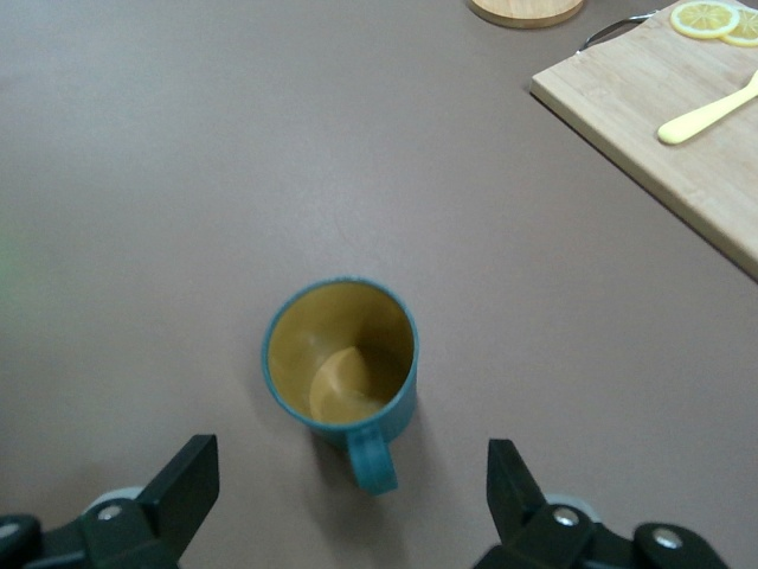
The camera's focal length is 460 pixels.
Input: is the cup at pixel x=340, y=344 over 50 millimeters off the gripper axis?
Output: no
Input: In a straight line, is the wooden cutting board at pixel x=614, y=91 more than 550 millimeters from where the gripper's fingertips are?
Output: no
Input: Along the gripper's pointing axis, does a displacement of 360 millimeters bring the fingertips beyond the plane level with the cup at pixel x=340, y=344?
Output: yes
